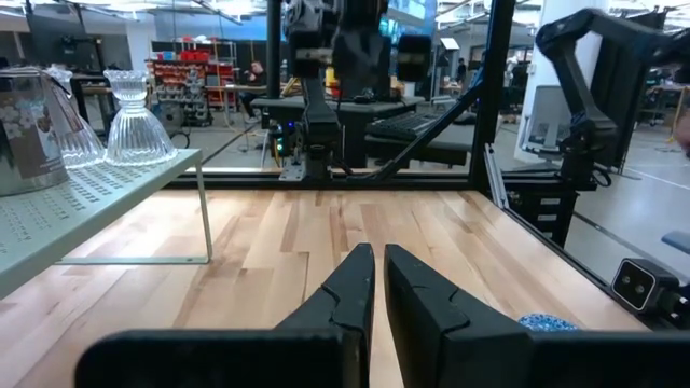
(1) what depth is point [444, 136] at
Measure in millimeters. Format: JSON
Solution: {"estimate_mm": 839}
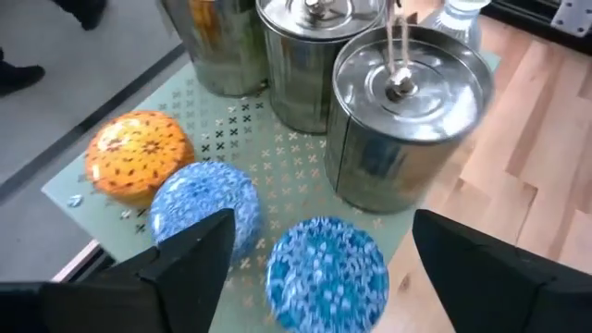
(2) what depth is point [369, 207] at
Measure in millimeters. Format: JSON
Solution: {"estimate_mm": 214}
